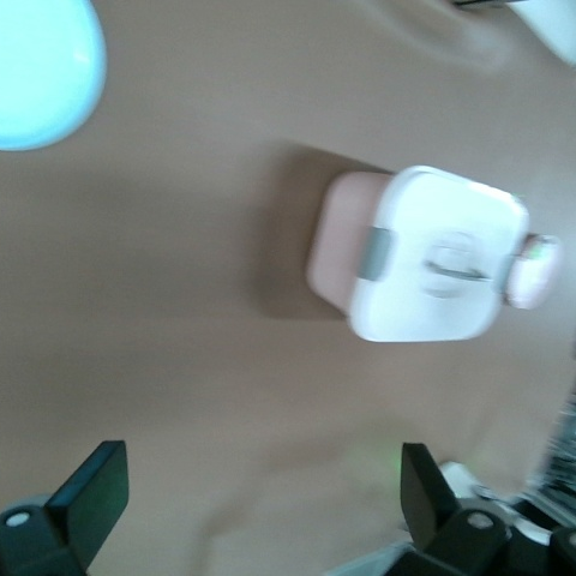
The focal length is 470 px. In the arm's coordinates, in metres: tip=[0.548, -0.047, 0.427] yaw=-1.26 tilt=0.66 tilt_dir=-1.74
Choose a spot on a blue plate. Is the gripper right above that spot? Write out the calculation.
Blue plate: pixel (5, 75)
Spot straight below the gripper: (53, 232)
Error right in the image ≈ -0.014 m
Error up in the image ≈ 0.153 m
Image right, in the arm's axes = (cos(yaw), sin(yaw)) = (cos(-1.26), sin(-1.26)) = (0.306, -0.952)
Image up, in the arm's axes = (-sin(yaw), cos(yaw)) = (0.952, 0.306)
Move = error right * image right + error up * image up = -0.014 * (0.306, -0.952) + 0.153 * (0.952, 0.306) = (0.141, 0.060) m
New position = tip + move = (0.548, -0.047) + (0.141, 0.060) = (0.689, 0.013) m
Length of the move = sqrt(0.141^2 + 0.060^2) = 0.153 m
Lined up (within 0.02 m)? 0.153 >= 0.02, so no
